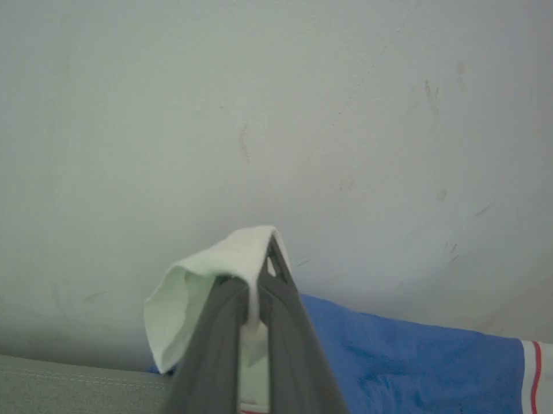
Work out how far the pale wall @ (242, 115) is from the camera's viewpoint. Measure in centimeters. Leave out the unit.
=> 20.2
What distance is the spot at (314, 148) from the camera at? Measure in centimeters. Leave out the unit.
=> 22.5
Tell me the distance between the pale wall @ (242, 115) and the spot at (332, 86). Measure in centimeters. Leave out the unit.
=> 6.6
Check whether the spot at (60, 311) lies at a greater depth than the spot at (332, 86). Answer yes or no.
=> Yes
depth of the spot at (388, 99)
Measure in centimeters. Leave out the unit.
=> 20.8
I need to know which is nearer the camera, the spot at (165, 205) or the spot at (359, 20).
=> spot at (359, 20)
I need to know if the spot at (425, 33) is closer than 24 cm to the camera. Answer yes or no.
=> Yes
